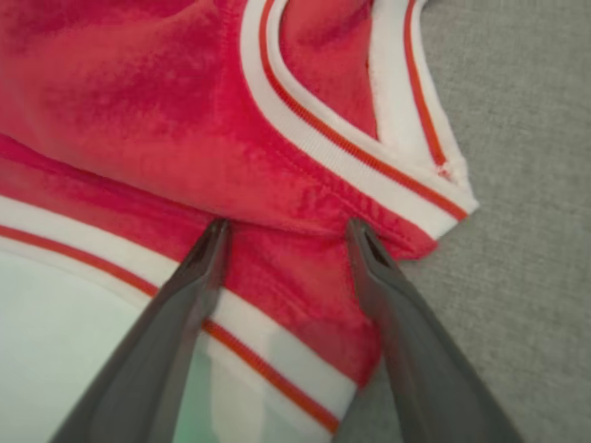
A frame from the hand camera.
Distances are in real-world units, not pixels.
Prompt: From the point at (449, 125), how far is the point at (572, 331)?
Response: That's roughly 58mm.

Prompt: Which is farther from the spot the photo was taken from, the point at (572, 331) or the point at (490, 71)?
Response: The more distant is the point at (490, 71).

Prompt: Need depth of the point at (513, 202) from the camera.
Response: Depth: 78mm.

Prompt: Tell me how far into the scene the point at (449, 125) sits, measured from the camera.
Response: It's roughly 84mm from the lens.

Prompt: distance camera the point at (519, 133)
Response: The depth is 83mm.

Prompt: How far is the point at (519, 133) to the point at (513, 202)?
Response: I'd say 21mm.

